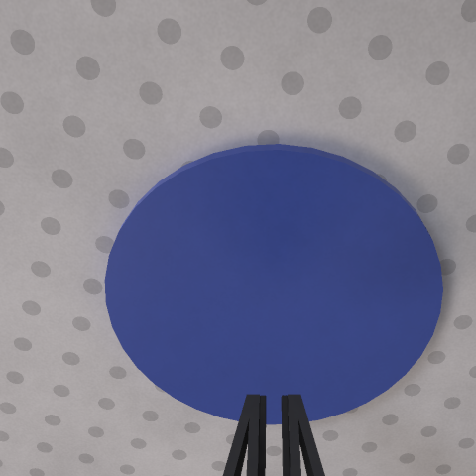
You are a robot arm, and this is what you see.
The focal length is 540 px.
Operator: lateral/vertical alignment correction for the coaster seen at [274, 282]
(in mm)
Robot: Right: 0 mm / up: 12 mm
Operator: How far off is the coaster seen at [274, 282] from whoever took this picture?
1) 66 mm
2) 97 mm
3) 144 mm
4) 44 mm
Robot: 3
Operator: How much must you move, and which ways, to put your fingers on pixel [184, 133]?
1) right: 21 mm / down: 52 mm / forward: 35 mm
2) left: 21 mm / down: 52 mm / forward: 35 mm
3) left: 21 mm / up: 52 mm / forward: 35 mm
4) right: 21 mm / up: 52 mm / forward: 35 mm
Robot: 3
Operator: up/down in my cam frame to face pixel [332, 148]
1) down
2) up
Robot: 2
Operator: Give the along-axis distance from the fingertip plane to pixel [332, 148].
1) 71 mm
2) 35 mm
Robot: 2
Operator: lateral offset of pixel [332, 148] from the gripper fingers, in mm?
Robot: Right: 14 mm
